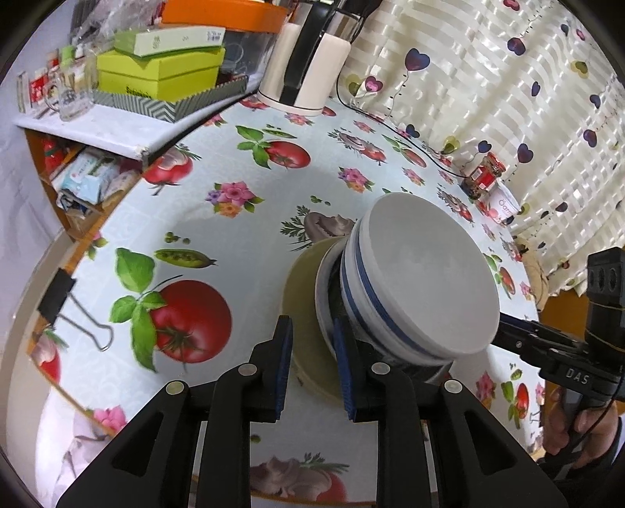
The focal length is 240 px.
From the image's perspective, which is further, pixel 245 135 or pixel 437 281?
pixel 245 135

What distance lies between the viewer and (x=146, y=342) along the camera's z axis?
14.1 centimetres

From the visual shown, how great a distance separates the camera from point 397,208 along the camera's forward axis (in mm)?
132

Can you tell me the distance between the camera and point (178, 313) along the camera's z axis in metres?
0.162

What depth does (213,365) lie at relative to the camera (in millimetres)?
152

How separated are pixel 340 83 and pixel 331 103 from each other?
0.209ft

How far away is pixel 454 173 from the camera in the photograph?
0.576 metres

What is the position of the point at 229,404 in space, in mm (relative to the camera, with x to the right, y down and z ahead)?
(-24, 43, 60)

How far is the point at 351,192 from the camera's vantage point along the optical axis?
1.024 feet

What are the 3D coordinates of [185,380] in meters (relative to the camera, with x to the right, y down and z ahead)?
(-0.089, 0.084, 0.139)

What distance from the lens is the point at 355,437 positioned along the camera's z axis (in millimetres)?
153

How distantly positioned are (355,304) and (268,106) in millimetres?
434

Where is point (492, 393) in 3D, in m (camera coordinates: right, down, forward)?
(0.247, 0.179, 0.219)

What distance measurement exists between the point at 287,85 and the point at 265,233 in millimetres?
282

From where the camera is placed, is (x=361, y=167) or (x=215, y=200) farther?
(x=361, y=167)

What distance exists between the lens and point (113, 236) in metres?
0.167

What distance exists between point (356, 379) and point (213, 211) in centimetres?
20.5

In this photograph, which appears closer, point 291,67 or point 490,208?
point 291,67

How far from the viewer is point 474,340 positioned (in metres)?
0.097

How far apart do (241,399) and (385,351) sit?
7.4cm

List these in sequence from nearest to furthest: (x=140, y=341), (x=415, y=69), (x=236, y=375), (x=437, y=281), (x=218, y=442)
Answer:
(x=218, y=442) < (x=236, y=375) < (x=437, y=281) < (x=140, y=341) < (x=415, y=69)

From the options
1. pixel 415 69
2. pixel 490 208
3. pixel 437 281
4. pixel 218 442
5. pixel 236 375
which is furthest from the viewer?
pixel 490 208

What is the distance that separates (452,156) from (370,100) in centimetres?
29.7
